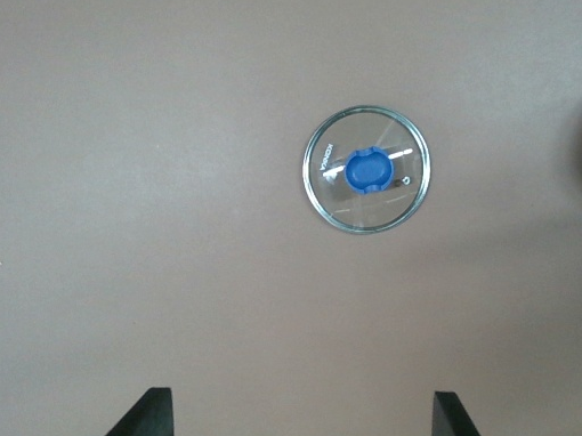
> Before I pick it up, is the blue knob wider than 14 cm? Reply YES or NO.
NO.
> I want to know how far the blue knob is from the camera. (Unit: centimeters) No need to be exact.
Around 55 cm.
